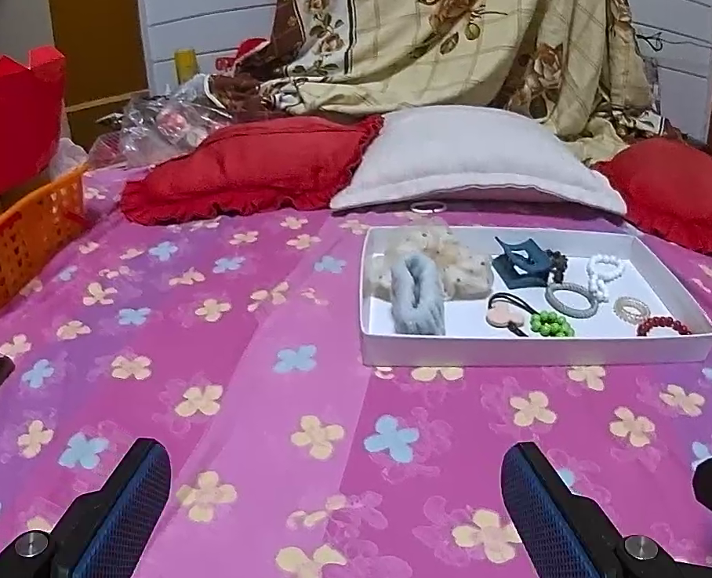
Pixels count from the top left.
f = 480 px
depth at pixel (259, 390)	37.0cm
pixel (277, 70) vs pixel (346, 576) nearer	pixel (346, 576)
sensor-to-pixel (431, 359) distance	38.4cm
